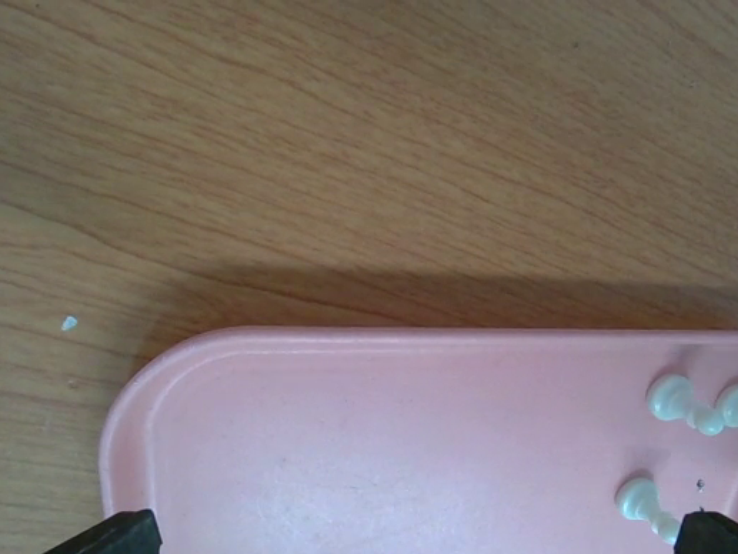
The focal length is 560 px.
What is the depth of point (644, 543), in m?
0.211
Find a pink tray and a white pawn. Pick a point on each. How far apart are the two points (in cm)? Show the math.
Pink tray: at (383, 503), depth ≈ 17.1 cm
White pawn: at (671, 400), depth ≈ 18.1 cm
Gap in the image plane ≈ 9.8 cm
Depth gap = 18.1 - 17.1 = 1.0 cm
Total distance = sqrt(gap in the image plane^2 + depth gap^2) = sqrt(9.8^2 + 1.0^2) = 9.9 cm
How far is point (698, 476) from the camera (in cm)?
20.6
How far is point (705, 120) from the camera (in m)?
0.157
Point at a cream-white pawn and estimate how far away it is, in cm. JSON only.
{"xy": [637, 499], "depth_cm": 19.4}
